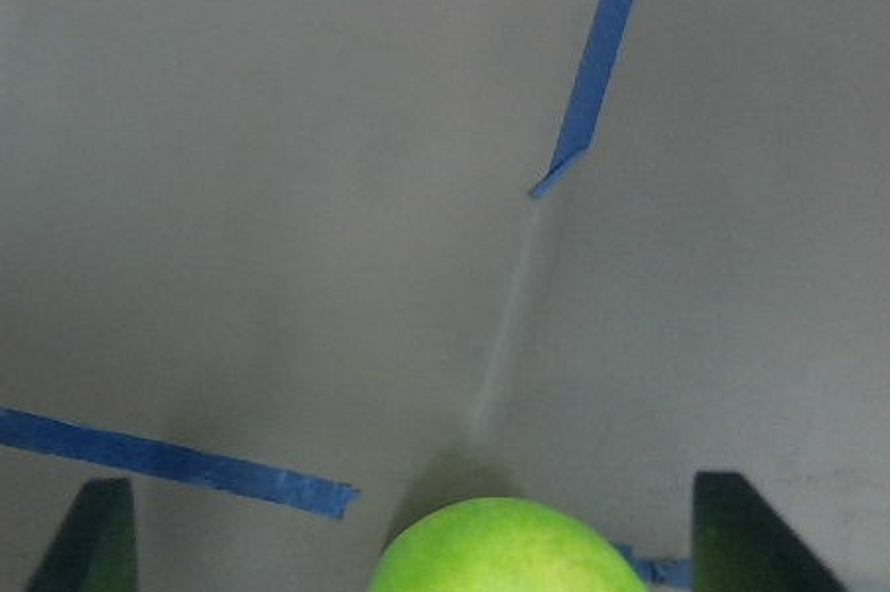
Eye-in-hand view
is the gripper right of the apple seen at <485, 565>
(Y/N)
N

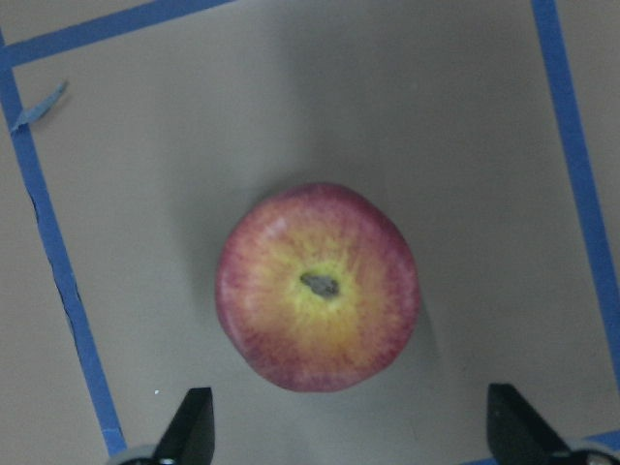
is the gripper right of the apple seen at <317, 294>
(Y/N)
Y

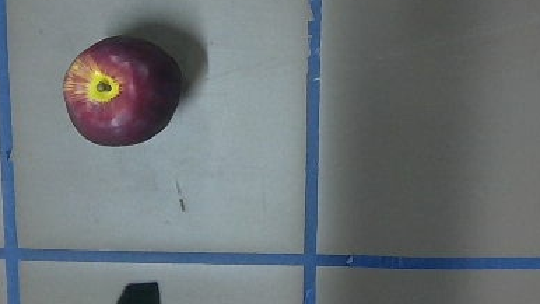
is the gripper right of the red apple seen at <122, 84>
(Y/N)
Y

